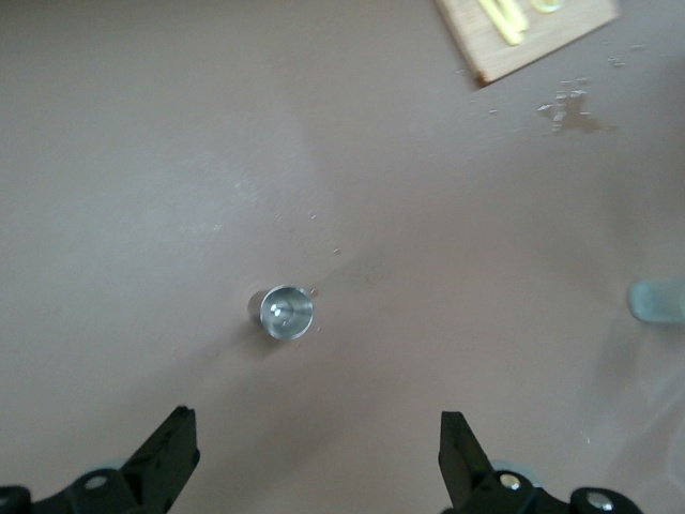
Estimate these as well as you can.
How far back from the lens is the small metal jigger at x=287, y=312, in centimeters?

37.6 cm

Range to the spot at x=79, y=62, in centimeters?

42.7 cm

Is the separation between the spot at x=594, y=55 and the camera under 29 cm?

No

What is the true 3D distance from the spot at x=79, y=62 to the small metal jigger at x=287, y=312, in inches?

13.4 in

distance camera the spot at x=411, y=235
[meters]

0.552 m

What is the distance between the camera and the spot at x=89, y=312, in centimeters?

41.5 cm

